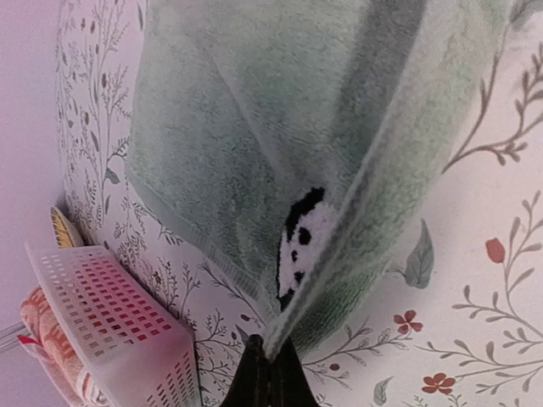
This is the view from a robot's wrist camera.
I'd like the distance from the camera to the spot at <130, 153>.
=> Estimated at 0.227 m.
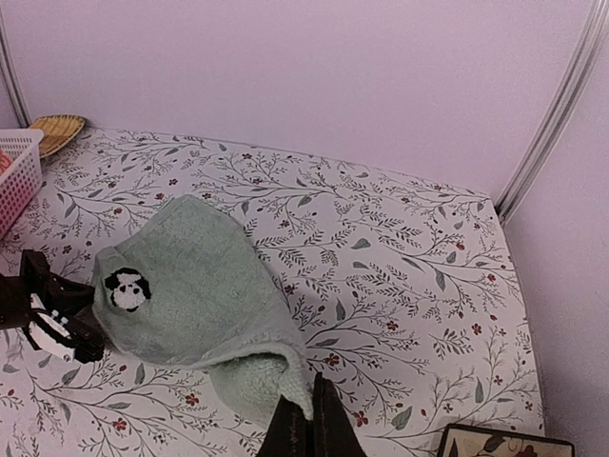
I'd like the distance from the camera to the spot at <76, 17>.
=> Estimated at 0.436 m.
